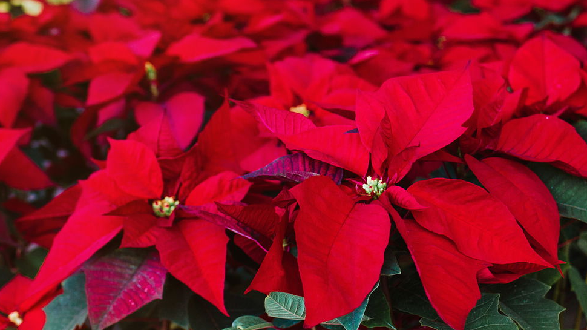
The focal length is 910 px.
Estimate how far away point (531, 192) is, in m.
0.724
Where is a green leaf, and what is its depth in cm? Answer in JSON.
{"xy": [580, 198], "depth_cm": 75.8}
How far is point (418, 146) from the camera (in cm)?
69.1
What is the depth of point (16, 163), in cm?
93.4
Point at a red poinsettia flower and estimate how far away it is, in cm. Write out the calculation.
Pixel: (148, 218)
Endpoints: (66, 223), (243, 196)
Apparent span = √((243 - 66)² + (223 - 196)²) = 179 px
Actual span ≈ 15.3 cm
Distance from the camera = focal length · actual span / apparent span = 910 · 15.3 / 179 = 77.8 cm
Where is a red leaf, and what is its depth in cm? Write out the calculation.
Pixel: (336, 249)
Endpoints: (328, 177), (339, 315)
Apparent span = √((339 - 328)² + (315 - 177)²) = 138 px
Actual span ≈ 9.8 cm
Distance from the camera = focal length · actual span / apparent span = 910 · 9.8 / 138 = 64.6 cm
